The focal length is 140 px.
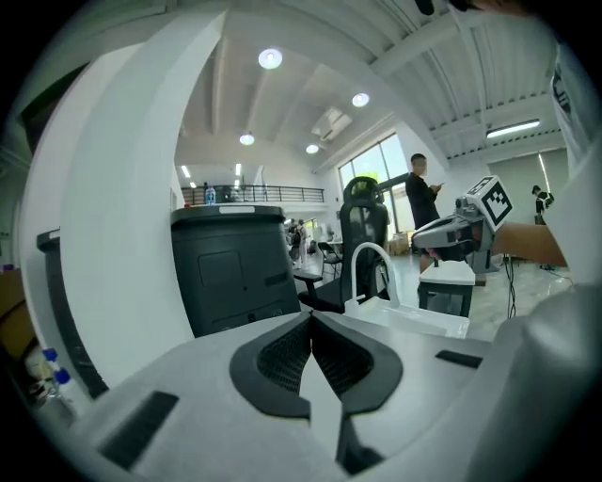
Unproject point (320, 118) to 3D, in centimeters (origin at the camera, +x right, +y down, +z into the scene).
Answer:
(58.1, -448.1, 421.4)

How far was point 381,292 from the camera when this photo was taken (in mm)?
775

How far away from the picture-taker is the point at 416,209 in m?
1.397

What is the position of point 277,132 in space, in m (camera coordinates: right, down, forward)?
(-1.059, -4.380, 4.856)

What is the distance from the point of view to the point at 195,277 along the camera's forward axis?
16.78 inches

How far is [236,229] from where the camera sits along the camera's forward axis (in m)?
0.528

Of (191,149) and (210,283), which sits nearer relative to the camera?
(210,283)

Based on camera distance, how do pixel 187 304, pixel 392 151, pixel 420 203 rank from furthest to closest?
pixel 392 151
pixel 420 203
pixel 187 304

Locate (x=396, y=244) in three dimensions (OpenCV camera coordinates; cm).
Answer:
(303.1, 10.8, 420.6)

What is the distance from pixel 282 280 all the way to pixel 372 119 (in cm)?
566.0

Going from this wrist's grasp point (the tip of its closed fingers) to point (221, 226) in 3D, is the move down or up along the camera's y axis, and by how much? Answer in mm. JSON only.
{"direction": "up", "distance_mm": 109}

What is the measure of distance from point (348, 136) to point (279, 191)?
140.33 inches

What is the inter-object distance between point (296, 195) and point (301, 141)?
7.924ft

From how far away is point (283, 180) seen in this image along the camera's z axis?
5983 mm

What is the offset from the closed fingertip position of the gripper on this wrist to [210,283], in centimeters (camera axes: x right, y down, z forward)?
(-35.1, 10.3, 34.3)

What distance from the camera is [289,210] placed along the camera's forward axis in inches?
241.78

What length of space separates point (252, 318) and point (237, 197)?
5563 millimetres

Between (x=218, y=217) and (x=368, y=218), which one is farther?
(x=368, y=218)

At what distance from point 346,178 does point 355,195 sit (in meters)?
6.061

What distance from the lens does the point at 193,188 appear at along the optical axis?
4.213m

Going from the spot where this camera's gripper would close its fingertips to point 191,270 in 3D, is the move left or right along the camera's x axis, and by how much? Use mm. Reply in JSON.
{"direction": "left", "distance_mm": 408}

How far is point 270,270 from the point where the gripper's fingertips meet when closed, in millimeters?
528

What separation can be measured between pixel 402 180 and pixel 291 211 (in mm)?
4440

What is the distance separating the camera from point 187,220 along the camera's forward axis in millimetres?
394

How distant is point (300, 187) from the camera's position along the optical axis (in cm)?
640.0

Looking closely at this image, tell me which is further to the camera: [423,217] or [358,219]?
[423,217]

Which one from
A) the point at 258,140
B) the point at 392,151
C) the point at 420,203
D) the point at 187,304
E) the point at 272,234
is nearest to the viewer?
the point at 187,304
